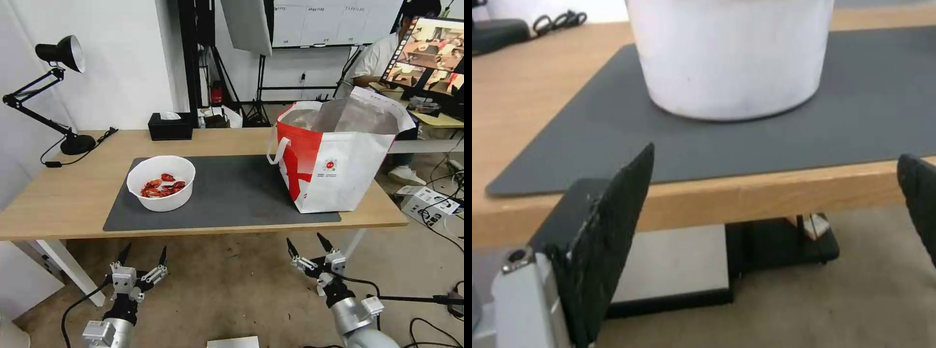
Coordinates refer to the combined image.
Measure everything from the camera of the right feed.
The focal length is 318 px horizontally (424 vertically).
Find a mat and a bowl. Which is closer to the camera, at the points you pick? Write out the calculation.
Mat: at (927, 90), depth ≈ 34.8 cm
Bowl: at (731, 47), depth ≈ 26.1 cm
Compare the depths: 26.1 < 34.8
Closer: bowl
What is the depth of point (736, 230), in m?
1.330
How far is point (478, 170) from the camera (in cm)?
25.5
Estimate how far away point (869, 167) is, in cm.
24.3
